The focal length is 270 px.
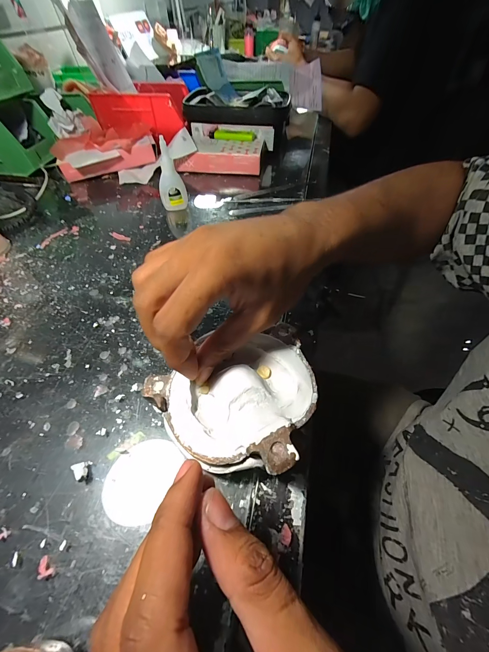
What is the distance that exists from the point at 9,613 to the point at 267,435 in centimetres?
15.7

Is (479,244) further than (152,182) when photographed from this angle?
No

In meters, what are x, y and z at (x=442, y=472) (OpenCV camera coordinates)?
(0.178, 0.131, 0.239)

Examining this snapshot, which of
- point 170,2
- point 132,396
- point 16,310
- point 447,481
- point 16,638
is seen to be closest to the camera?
point 16,638

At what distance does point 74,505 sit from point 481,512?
0.29 metres

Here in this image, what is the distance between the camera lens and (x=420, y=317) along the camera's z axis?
3.906 ft

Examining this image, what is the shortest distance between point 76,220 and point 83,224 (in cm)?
1.5

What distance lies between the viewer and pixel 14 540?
15.4 centimetres

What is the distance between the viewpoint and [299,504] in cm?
16.5

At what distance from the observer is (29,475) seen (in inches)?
6.88

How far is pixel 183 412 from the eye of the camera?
170 millimetres

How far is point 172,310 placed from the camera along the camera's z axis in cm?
14.1

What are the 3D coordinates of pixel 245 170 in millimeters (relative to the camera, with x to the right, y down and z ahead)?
(2, -259, 445)

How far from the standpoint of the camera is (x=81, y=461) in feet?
0.58

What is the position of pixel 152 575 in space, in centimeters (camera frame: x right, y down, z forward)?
(-2.8, 7.6, 8.1)

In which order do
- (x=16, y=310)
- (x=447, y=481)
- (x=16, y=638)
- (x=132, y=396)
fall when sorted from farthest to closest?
(x=16, y=310) → (x=447, y=481) → (x=132, y=396) → (x=16, y=638)

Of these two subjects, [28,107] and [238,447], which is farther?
[28,107]

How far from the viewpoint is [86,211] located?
0.39 m

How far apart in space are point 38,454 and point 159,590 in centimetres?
15.7

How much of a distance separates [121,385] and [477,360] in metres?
0.33

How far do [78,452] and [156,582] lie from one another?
0.14 metres

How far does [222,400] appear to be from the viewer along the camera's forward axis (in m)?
0.17

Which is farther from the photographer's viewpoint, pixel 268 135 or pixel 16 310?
pixel 268 135
